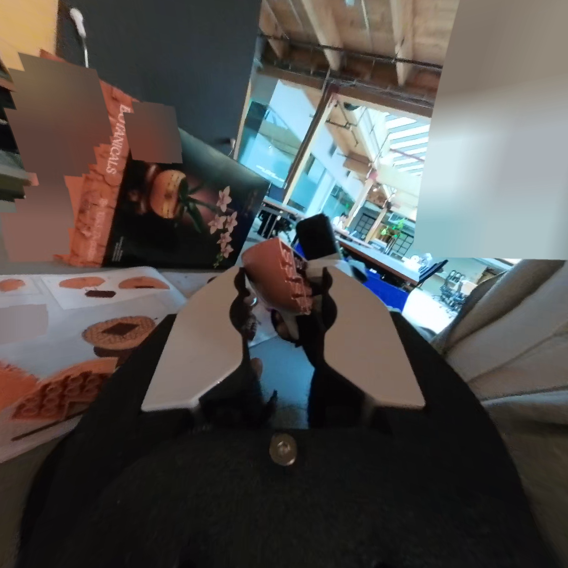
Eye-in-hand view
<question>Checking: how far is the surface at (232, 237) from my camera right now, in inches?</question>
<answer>Looks like 17.4in.</answer>
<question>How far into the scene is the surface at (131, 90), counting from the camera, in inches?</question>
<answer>About 12.7in from the camera.</answer>
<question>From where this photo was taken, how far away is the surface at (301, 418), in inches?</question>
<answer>Close to 8.9in.</answer>
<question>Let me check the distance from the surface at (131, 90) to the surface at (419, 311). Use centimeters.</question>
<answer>They're about 505.6cm apart.</answer>
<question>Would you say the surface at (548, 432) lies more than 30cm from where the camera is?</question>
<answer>nope</answer>
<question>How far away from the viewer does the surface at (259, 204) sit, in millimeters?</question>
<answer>About 451mm.</answer>
